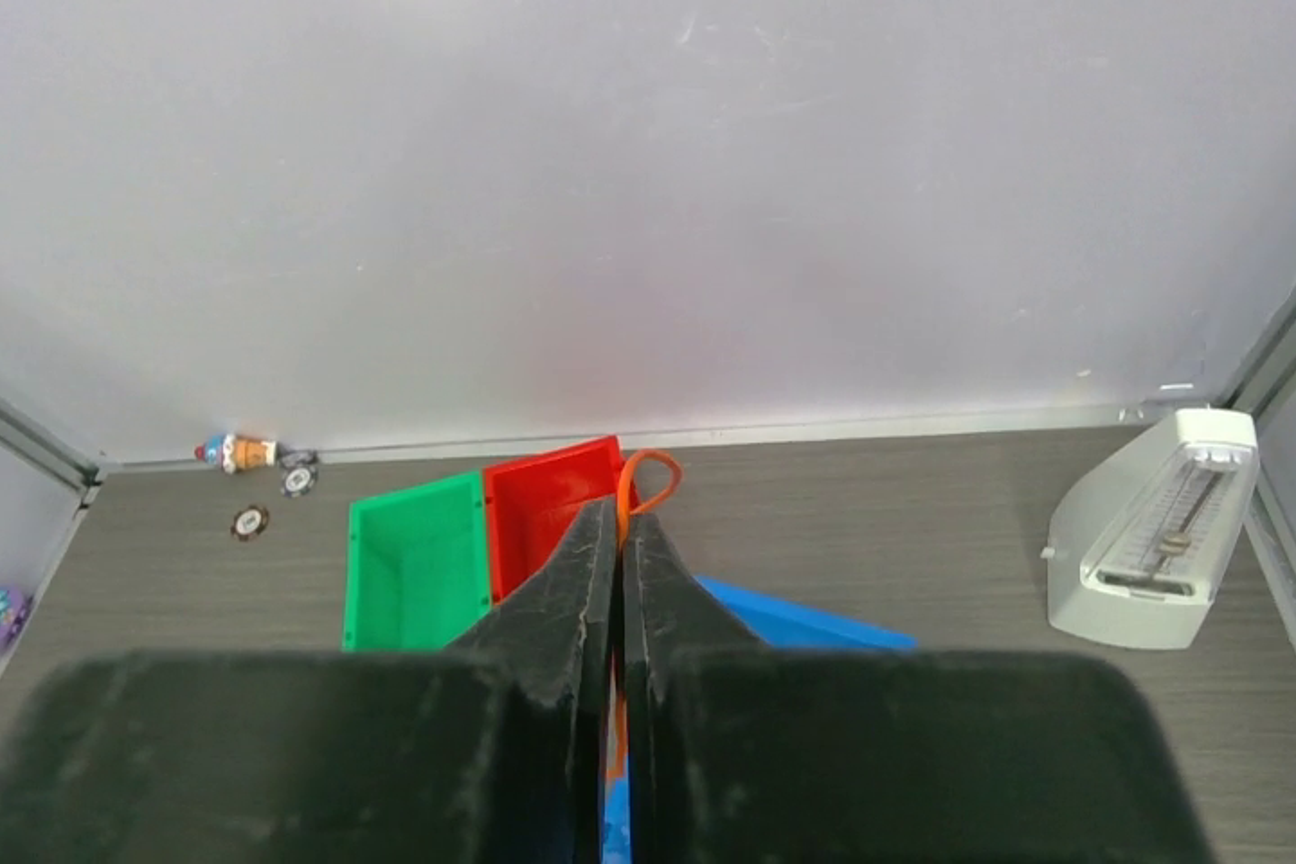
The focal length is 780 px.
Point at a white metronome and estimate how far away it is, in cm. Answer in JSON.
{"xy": [1154, 531], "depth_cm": 48.1}
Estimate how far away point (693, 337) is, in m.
0.65
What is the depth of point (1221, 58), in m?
0.43
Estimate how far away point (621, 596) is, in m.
0.10
